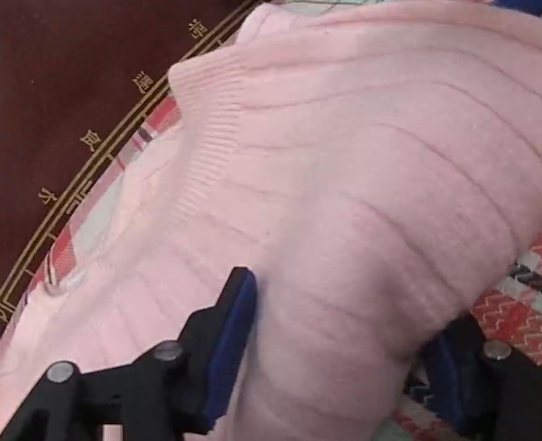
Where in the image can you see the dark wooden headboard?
(8, 74)

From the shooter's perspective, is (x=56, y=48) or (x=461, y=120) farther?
(x=56, y=48)

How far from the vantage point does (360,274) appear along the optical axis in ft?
0.277

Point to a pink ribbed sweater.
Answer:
(345, 190)

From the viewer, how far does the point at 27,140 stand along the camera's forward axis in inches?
10.94

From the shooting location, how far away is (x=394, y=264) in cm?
8.3

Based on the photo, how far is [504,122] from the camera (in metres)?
0.077

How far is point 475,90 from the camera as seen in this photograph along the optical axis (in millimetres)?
82

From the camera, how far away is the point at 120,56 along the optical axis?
0.291m

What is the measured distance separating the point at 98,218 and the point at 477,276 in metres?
0.276

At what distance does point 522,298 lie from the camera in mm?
102

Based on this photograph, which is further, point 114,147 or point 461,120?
point 114,147

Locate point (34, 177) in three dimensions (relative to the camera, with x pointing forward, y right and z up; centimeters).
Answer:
(29.3, -21.6, 3.2)

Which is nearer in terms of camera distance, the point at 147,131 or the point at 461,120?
the point at 461,120

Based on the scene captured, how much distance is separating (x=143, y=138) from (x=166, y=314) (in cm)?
19.7

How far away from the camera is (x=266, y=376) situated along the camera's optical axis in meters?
0.093

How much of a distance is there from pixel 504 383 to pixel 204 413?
6.0 centimetres

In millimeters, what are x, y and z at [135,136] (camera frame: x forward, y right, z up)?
(317, -122, 71)

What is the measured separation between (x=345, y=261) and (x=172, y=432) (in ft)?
0.175
